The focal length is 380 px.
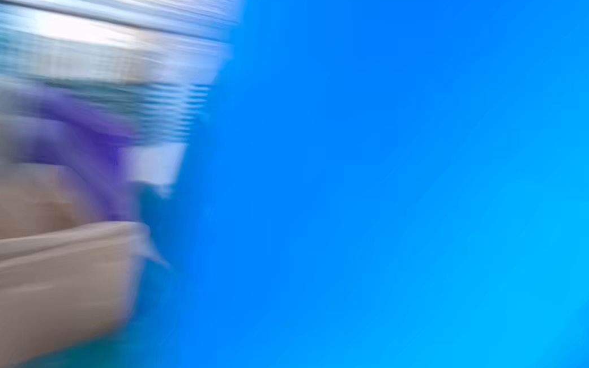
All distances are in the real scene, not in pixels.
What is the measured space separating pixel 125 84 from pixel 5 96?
0.18 m

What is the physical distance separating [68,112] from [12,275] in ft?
0.87

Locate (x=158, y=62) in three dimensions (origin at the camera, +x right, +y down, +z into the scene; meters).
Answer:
(-0.241, -0.197, 0.666)

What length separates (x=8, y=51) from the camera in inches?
18.76

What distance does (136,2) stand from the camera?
555 millimetres

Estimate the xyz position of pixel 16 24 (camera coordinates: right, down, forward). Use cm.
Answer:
(-35.5, -19.0, 46.6)

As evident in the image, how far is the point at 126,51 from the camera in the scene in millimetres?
607

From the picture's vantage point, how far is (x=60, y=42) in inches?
20.50

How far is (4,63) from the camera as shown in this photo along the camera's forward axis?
0.48 meters

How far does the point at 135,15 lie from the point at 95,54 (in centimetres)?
8.7

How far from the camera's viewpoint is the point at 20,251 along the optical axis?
0.29 meters

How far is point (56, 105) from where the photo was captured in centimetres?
48.9

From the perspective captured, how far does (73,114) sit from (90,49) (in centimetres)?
13.1

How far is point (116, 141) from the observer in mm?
463

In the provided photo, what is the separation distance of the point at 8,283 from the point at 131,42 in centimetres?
43.4

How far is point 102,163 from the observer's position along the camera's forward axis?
43.7 cm

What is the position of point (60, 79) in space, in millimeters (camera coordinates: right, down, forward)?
(-351, -146, 551)
